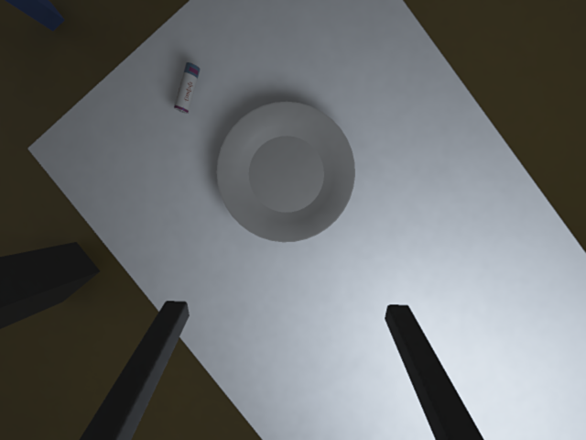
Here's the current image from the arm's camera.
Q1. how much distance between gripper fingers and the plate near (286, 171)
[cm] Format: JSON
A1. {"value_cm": 31.8}

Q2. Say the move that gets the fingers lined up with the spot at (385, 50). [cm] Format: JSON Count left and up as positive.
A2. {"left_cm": -14.2, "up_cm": 15.7}

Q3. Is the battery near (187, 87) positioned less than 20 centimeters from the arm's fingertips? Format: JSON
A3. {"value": false}

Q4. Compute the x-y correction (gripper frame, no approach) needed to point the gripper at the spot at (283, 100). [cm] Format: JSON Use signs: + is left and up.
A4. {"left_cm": 1.1, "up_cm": 8.9}

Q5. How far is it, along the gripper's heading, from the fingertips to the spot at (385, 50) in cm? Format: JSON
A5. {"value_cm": 37.1}

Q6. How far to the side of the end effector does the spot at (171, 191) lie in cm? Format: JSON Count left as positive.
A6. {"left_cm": 19.6}

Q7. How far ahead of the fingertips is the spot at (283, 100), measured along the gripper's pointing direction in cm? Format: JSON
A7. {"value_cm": 35.8}

